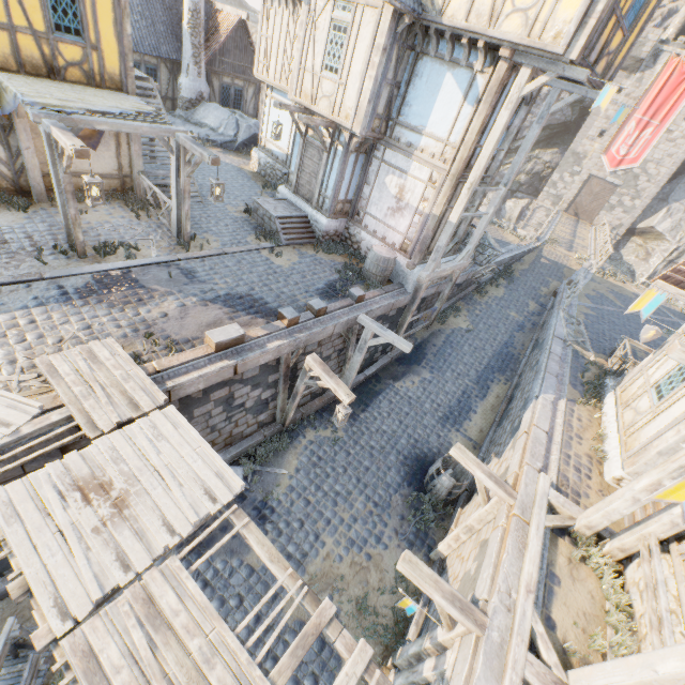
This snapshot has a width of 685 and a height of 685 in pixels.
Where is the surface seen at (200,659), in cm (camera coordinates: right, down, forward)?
(-154, 344, 372)

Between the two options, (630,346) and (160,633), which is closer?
(160,633)

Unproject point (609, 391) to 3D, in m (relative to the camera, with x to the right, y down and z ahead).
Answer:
(8.13, 1.48, 10.43)

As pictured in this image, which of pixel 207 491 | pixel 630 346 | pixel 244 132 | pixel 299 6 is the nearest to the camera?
pixel 207 491

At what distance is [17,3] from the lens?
26.0 feet

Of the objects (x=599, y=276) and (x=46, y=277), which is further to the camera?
(x=599, y=276)

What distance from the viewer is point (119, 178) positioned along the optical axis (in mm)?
11430

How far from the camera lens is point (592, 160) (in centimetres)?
3406

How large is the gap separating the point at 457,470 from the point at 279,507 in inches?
209

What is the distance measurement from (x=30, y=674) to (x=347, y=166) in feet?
45.0

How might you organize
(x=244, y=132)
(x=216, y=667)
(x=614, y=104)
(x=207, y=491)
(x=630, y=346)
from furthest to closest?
(x=614, y=104) > (x=244, y=132) > (x=630, y=346) > (x=207, y=491) > (x=216, y=667)

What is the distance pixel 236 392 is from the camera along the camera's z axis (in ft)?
27.1

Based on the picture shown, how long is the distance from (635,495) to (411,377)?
26.9ft

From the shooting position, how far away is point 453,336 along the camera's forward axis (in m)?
15.6

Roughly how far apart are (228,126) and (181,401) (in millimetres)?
19060

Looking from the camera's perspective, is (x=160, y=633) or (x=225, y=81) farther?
(x=225, y=81)

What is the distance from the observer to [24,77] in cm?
828

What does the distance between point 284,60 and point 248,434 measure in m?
14.7

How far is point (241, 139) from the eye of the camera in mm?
19859

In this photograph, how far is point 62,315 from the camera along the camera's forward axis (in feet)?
23.4

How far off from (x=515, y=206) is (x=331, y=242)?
35.6 m

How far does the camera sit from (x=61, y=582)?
388 cm

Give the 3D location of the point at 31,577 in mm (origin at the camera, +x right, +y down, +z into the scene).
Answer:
(-3473, 2625, 3826)
